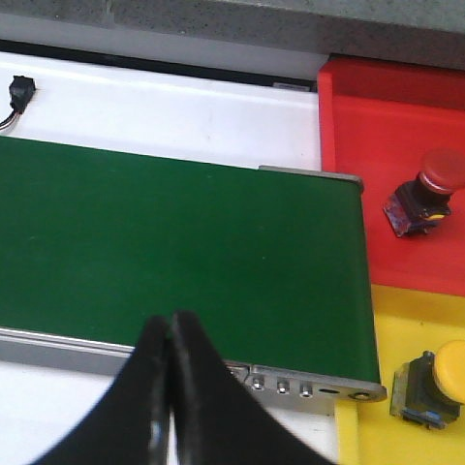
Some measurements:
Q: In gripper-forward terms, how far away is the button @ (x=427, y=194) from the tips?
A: I'd say 24.4 cm.
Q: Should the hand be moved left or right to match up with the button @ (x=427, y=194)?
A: It's right for the button @ (x=427, y=194).
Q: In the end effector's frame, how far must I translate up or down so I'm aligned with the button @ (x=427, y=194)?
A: Move the gripper 3.6 cm down.
